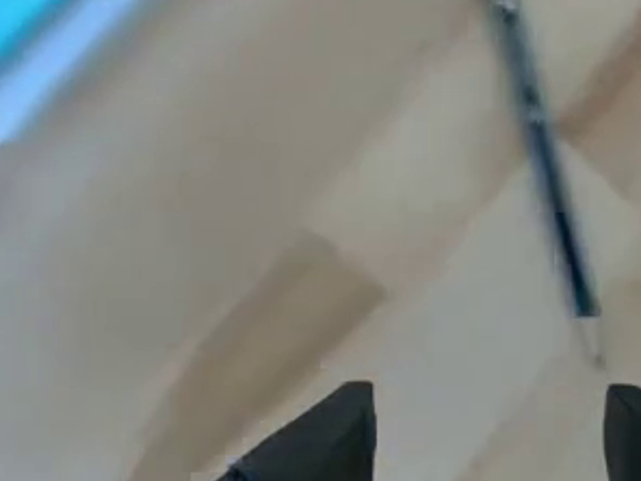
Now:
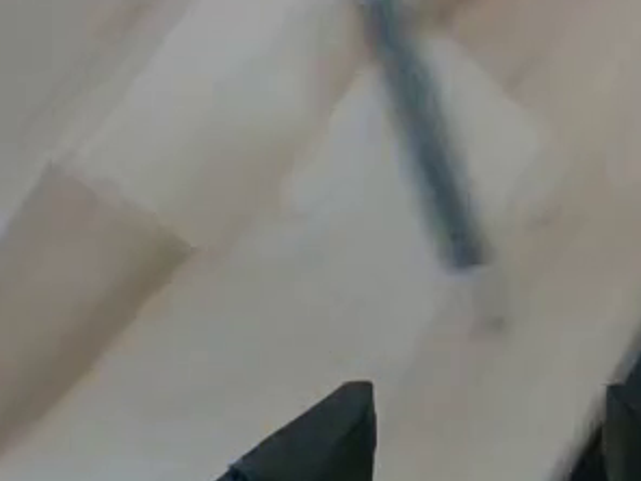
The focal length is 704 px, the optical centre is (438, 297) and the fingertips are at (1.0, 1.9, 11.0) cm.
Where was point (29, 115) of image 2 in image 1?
[292, 193]
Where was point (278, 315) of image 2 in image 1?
[440, 349]
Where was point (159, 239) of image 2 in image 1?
[366, 284]
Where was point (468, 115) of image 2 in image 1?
[588, 206]
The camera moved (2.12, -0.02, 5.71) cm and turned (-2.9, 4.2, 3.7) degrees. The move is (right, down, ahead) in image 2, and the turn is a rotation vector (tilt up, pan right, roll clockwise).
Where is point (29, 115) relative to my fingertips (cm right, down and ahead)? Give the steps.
Match in image 1: (292, 193)
Lens distortion: small
With the camera's turn undone = (292, 193) rotated by (2.9, -4.2, -3.7) degrees = (228, 166)
Parallax in x = 228 - 29 = 199 px
Pixels from centre = 228 - 438 = -210 px
Depth = (focal length · move right - pixels from centre · move ahead) / parallax = (704 · 2.12 - (-210) · 5.71) / 199 = (1492.48 - (-1199.1)) / 199 = 2691.58 / 199 = 13.5 cm
Right of the camera = (x - centre x) · depth / focal length = (29 - 438) · 13.5 / 704 = -7.8 cm
Down from the camera = (y - centre y) · depth / focal length = (115 - 297) · 13.5 / 704 = -3.5 cm
From the fingertips = (right, down, depth) - fingertips = (-7.8, -3.5, 13.5) - (1.0, 1.9, 11.0) = (-8.8, -5.4, 2.5) cm
Would the fingertips close on that exact spot? no
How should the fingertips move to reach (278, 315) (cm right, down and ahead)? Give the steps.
Match in image 1: (440, 349)
Lens distortion: small
With the camera's turn undone = (440, 349) rotated by (2.9, -4.2, -3.7) degrees = (391, 315)
Parallax in x = 391 - 278 = 113 px
Pixels from centre = 391 - 438 = -47 px
Depth = (focal length · move right - pixels from centre · move ahead) / parallax = (704 · 2.12 - (-47) · 5.71) / 113 = (1492.48 - (-268.37)) / 113 = 1760.85 / 113 = 15.6 cm
Right of the camera = (x - centre x) · depth / focal length = (278 - 438) · 15.6 / 704 = -3.5 cm
Down from the camera = (y - centre y) · depth / focal length = (315 - 297) · 15.6 / 704 = 0.4 cm
From the fingertips = (right, down, depth) - fingertips = (-3.5, 0.4, 15.6) - (1.0, 1.9, 11.0) = (-4.5, -1.5, 4.6) cm
Would the fingertips close on that exact spot? no
